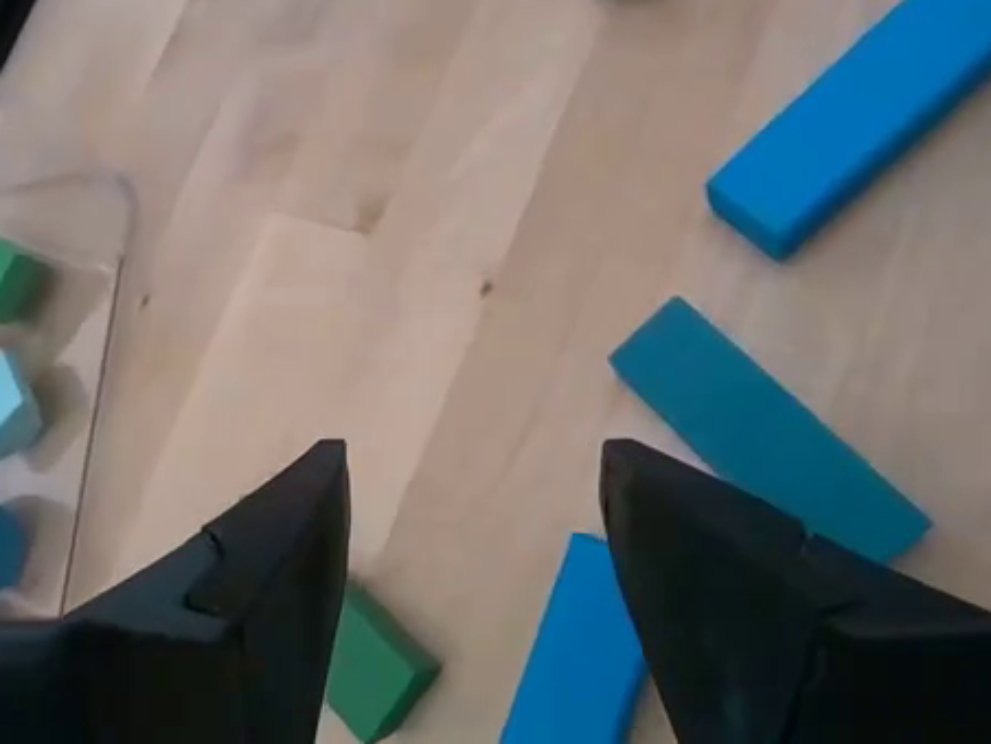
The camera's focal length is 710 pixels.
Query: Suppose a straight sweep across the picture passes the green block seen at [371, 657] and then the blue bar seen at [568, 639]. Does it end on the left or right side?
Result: Right.
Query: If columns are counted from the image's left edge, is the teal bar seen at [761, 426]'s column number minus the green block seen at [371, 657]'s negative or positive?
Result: Positive.
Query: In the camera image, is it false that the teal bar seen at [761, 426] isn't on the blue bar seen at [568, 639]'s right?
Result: Yes.
